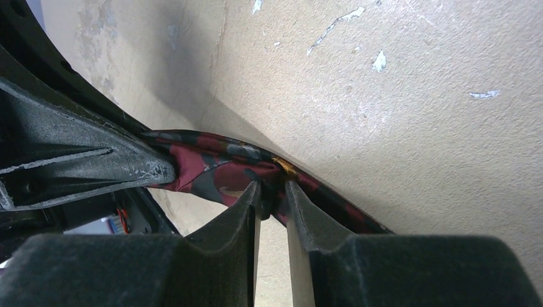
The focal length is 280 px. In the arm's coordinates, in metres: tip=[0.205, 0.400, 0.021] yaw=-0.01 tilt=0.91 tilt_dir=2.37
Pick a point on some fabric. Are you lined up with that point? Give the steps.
Fabric: pixel (221, 162)
Spot straight below the gripper: (273, 186)
Offset right in the picture ≈ -0.022 m
Offset up in the picture ≈ 0.013 m
Picture right, in the arm's axes = (cos(yaw), sin(yaw)) = (cos(-0.01), sin(-0.01)) = (1.000, -0.010)
Picture up, in the arm's axes = (-sin(yaw), cos(yaw)) = (0.010, 1.000)
Move = offset right × picture right + offset up × picture up = -0.022 × (1.000, -0.010) + 0.013 × (0.010, 1.000) = (-0.022, 0.013) m
Goal = tip + move = (0.205, 0.400) + (-0.022, 0.013) = (0.183, 0.413) m
Length of the move = √((-0.022)² + 0.013²) = 0.026 m
Lined up (within 0.02 m)? 0.026 ≥ 0.02, so no
